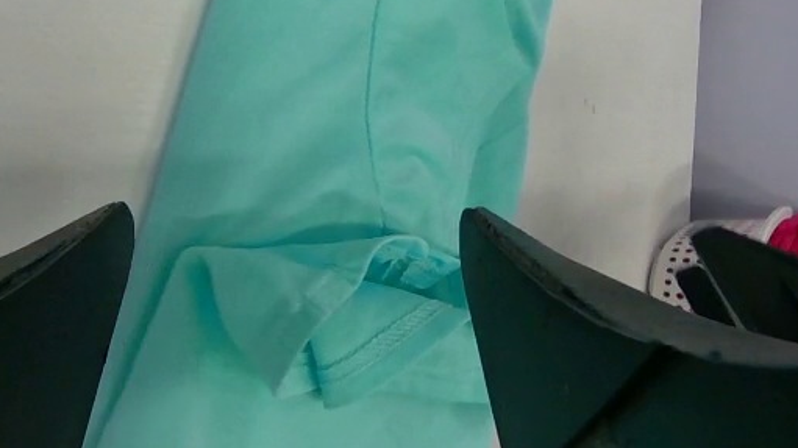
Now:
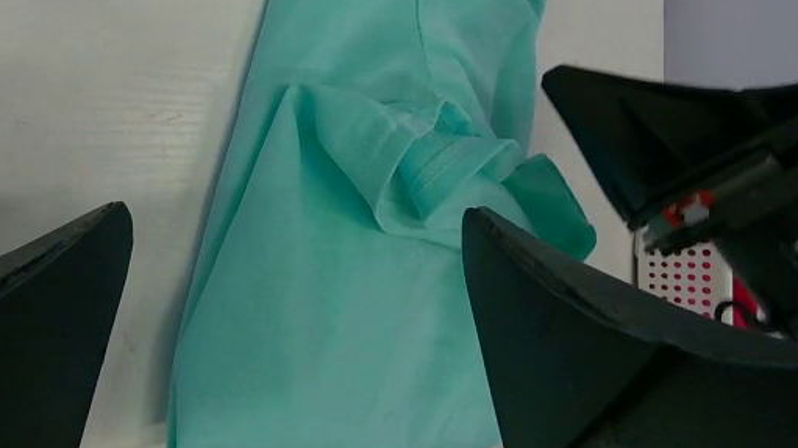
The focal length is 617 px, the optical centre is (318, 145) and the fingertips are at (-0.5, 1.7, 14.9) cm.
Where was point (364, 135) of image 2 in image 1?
[261, 318]
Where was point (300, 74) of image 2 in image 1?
[205, 223]
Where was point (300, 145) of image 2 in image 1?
[197, 316]
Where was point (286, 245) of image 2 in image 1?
[176, 437]
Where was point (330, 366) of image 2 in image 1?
out of view
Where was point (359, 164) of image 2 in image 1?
[257, 352]
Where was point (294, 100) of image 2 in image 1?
[188, 267]
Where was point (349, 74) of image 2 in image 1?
[272, 204]
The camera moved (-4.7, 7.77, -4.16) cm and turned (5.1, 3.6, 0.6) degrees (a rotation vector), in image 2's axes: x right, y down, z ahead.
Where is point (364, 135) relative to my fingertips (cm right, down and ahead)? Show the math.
Match in image 1: (261, 318)
Lens distortion: small
Corrected for the turn = (261, 318) rotated by (-5.1, -3.6, -0.6) degrees = (221, 381)
Disparity in y = 381 - 135 = 246 px
Pixels from centre = 381 - 145 = 236 px
Depth = (focal length · move down - pixels from centre · move ahead) / disparity = (617 · 7.77 - 236 · (-4.16)) / 246 = (4794.09 - (-981.76)) / 246 = 5775.85 / 246 = 23.5 cm
Right of the camera = (x - centre x) · depth / focal length = (364 - 318) · 23.5 / 617 = 1.8 cm
Down from the camera = (y - centre y) · depth / focal length = (135 - 145) · 23.5 / 617 = -0.4 cm
Offset = (right, down, depth) - fingertips = (1.8, -0.4, 23.5) - (-0.5, 1.7, 14.9) = (2.3, -2.1, 8.6) cm
Between the fingers? no
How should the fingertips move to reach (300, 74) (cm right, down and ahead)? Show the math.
Match in image 1: (205, 223)
Lens distortion: small
Corrected for the turn = (205, 223) rotated by (-5.1, -3.6, -0.6) degrees = (163, 283)
Disparity in y = 283 - 74 = 209 px
Pixels from centre = 283 - 145 = 138 px
Depth = (focal length · move down - pixels from centre · move ahead) / disparity = (617 · 7.77 - 138 · (-4.16)) / 209 = (4794.09 - (-574.08)) / 209 = 5368.17 / 209 = 25.7 cm
Right of the camera = (x - centre x) · depth / focal length = (300 - 318) · 25.7 / 617 = -0.7 cm
Down from the camera = (y - centre y) · depth / focal length = (74 - 145) · 25.7 / 617 = -3.0 cm
Offset = (right, down, depth) - fingertips = (-0.7, -3.0, 25.7) - (-0.5, 1.7, 14.9) = (-0.2, -4.7, 10.8) cm
Between the fingers? no
